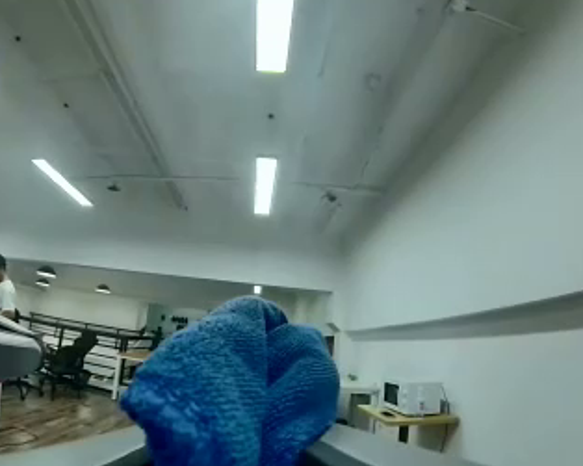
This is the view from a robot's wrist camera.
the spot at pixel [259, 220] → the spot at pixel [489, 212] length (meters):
3.54
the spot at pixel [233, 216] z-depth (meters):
4.69
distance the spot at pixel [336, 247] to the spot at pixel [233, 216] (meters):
1.84
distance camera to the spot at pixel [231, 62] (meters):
2.21
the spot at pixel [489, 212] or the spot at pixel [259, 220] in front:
spot at pixel [489, 212]
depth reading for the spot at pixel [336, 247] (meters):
4.80
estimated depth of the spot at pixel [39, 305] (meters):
4.45
